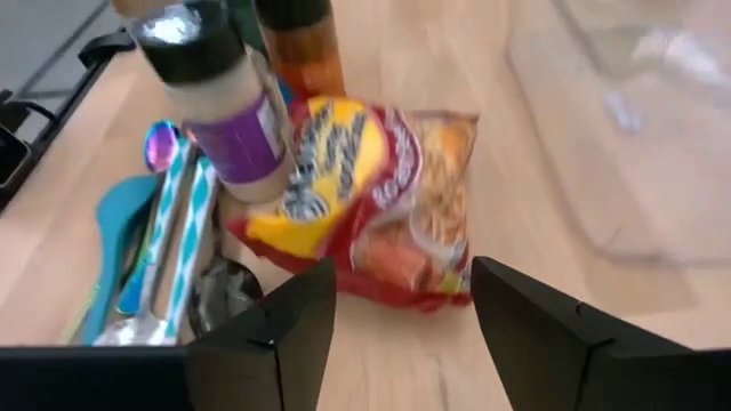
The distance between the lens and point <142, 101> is 34 cm.
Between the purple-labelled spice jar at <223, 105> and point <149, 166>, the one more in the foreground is the purple-labelled spice jar at <223, 105>.
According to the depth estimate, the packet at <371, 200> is 16 cm from the camera.
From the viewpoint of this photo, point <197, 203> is 22 cm away.
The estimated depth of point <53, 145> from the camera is 31 cm.
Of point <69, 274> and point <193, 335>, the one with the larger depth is point <69, 274>.
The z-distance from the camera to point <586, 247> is 21 cm.
